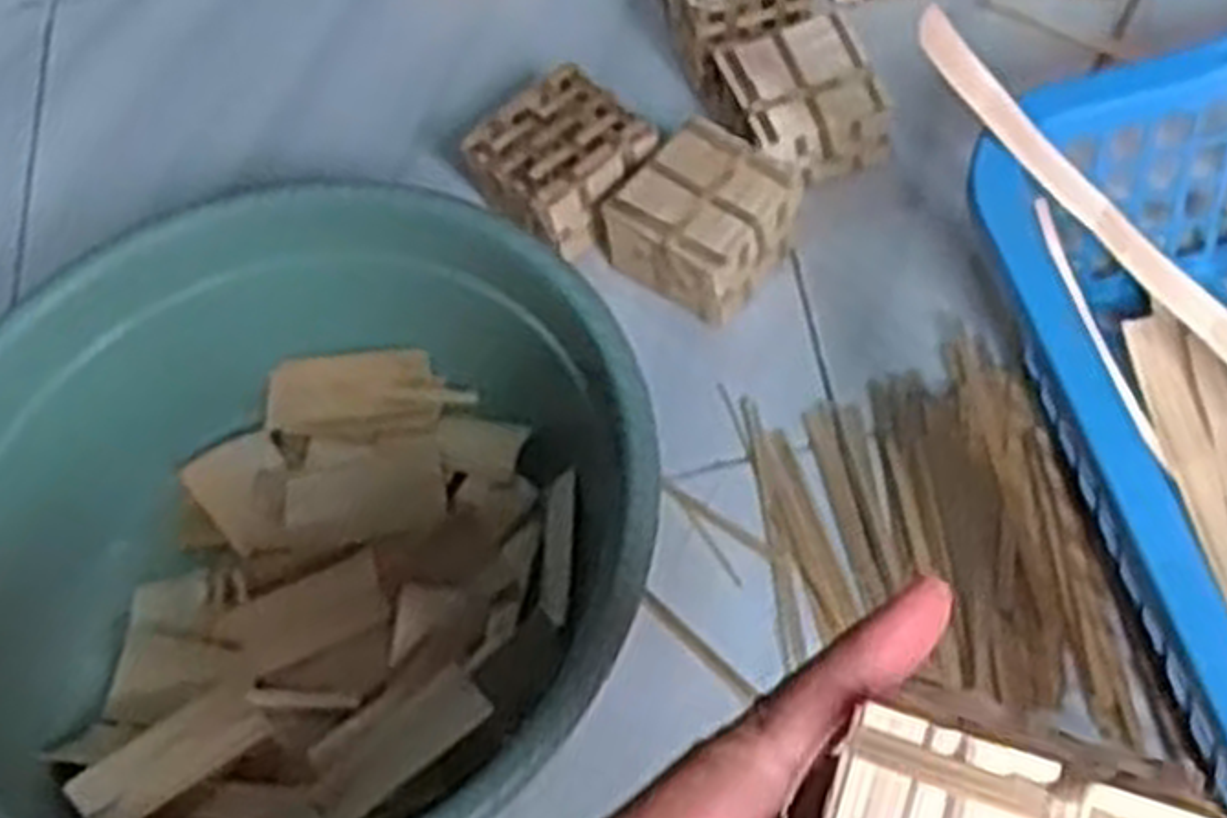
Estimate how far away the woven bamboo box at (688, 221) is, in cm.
71.8
